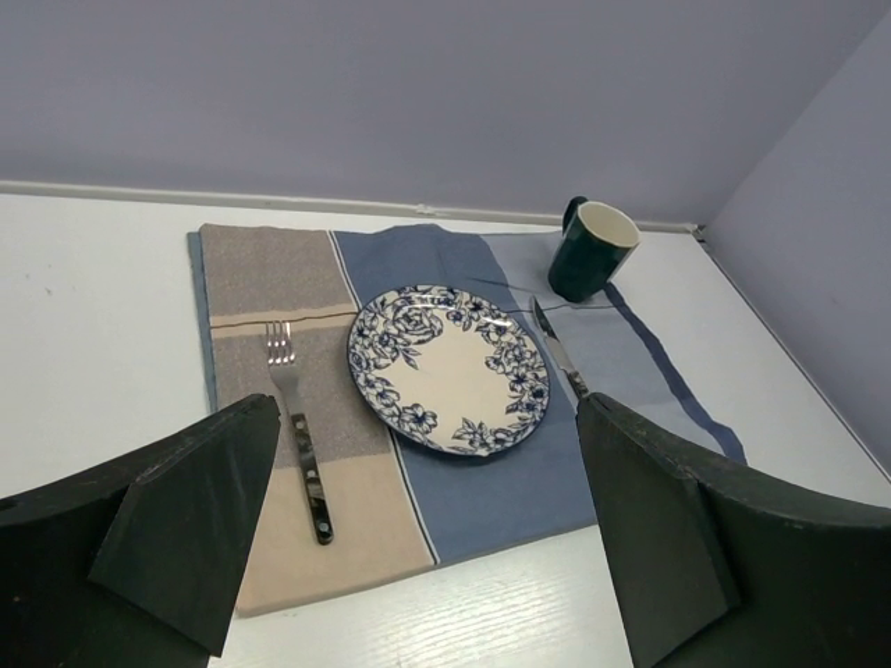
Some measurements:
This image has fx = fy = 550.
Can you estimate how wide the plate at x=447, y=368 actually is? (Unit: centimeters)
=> 21.4
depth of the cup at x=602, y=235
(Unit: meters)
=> 0.663
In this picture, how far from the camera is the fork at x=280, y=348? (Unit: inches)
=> 20.4
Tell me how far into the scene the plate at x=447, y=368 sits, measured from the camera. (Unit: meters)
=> 0.568
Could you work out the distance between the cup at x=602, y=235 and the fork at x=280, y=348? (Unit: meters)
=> 0.400
